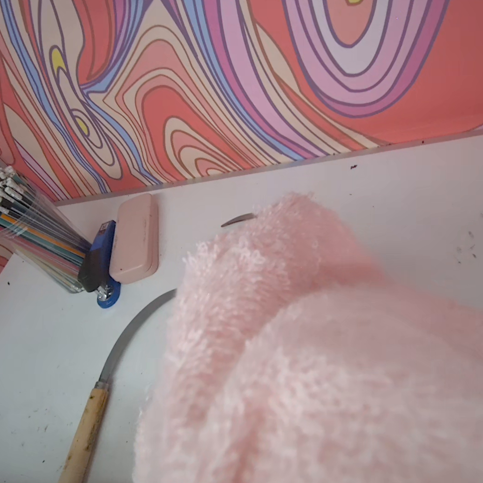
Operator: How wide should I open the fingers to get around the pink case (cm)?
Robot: Roughly 7.5 centimeters.
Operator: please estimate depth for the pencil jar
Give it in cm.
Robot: Roughly 39.8 centimeters.
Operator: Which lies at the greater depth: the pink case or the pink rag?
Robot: The pink case.
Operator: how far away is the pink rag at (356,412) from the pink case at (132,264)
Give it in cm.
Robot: Roughly 46.1 centimeters.
